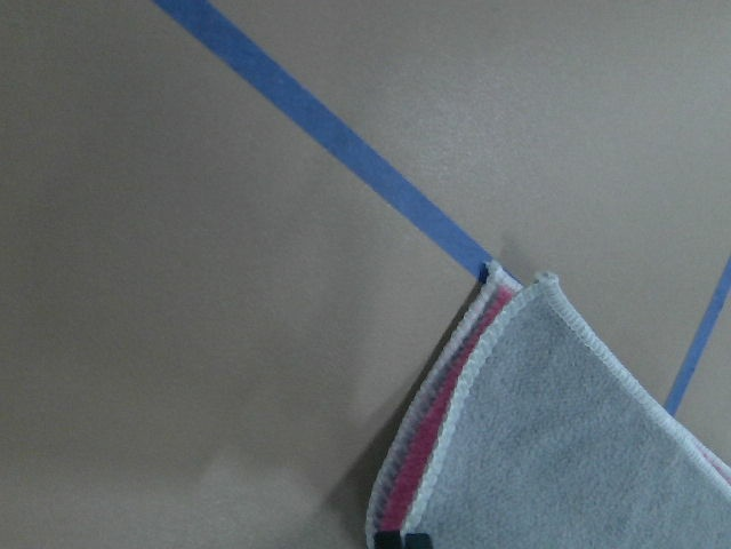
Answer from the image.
Q: Do you have the towel in sight? Write 1 for yes and 0 for no.
A: 1
Q: How much distance lies between the point at x=296, y=276 and the point at x=602, y=276, point to point in centimetres? Reply in plain English.
A: Measured in 3D, the distance from the point at x=296, y=276 to the point at x=602, y=276 is 13.3 centimetres.
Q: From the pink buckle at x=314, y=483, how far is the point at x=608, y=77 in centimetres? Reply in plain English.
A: I don't see a pink buckle.
